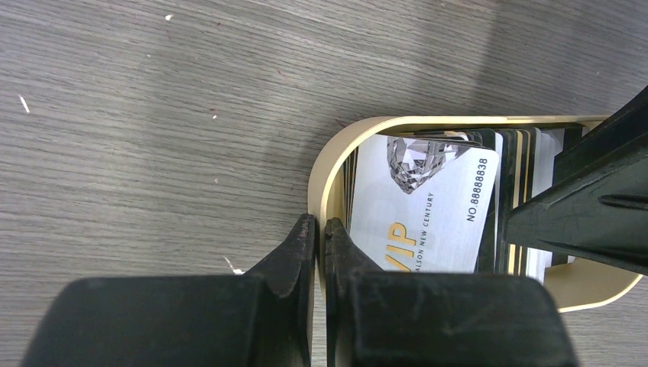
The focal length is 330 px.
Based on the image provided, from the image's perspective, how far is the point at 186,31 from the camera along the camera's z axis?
0.14 meters

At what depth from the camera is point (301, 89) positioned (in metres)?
0.16

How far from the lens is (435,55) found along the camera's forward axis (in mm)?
173

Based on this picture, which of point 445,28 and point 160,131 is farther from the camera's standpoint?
point 445,28

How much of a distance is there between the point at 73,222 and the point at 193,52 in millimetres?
94

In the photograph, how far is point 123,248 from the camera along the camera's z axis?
0.16 meters

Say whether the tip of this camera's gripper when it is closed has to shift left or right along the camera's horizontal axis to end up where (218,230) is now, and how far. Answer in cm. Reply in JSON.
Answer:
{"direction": "left", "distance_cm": 5.0}

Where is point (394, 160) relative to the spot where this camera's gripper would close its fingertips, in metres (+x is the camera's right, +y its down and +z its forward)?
(0.032, -0.028, -0.012)

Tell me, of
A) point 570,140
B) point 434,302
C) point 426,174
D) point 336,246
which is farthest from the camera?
point 570,140

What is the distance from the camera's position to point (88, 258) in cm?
15.3

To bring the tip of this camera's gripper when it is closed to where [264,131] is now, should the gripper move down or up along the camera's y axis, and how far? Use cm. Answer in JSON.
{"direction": "up", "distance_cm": 4.4}

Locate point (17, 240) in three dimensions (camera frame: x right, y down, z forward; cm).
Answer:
(-13.6, 2.4, 14.5)

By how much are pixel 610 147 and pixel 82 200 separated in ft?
0.77

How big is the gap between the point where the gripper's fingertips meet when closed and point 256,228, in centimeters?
3.8

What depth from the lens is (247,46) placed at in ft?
0.49

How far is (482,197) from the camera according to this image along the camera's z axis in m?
0.14

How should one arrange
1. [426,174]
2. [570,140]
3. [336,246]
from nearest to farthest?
[336,246] < [426,174] < [570,140]

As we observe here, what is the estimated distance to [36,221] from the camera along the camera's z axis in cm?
14.5

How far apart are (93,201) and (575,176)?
7.88 inches

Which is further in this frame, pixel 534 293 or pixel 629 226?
pixel 629 226

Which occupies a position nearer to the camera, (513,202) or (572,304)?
(513,202)

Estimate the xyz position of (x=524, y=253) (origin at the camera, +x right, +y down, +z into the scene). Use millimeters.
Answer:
(95, 32, 154)

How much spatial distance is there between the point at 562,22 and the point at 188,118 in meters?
0.21

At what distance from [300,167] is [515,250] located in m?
0.11

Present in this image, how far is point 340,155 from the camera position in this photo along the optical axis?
0.421 ft

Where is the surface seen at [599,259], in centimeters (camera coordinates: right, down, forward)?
(10.2, 2.7, 12.1)

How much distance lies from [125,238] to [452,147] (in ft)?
0.50
